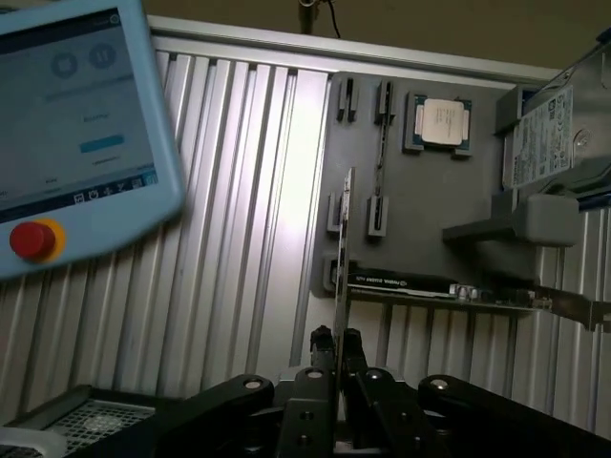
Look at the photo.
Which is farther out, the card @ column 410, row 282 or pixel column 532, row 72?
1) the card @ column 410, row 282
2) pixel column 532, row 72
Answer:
2)
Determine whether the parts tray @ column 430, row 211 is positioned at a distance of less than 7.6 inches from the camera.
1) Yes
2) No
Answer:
2)
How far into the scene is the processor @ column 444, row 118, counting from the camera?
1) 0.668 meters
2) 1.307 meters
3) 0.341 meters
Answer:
3)
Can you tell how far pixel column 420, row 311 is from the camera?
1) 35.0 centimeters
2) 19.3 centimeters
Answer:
1)
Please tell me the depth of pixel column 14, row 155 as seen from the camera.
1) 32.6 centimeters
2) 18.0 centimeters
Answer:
1)
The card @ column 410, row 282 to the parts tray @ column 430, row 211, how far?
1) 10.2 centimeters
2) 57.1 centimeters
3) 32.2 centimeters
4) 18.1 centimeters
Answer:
1)
